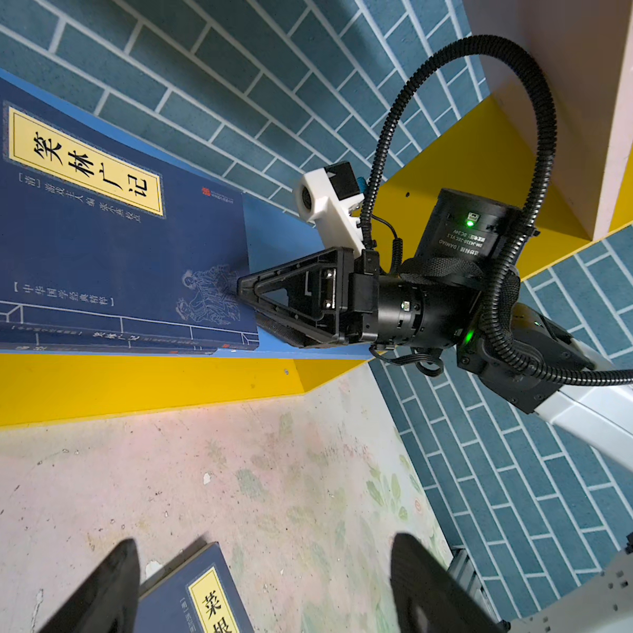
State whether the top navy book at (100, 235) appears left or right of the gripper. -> left
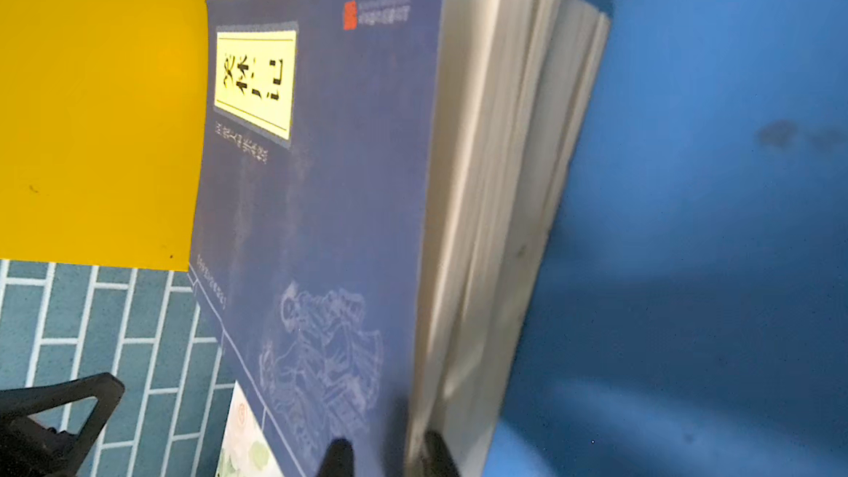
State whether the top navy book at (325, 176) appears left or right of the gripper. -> left
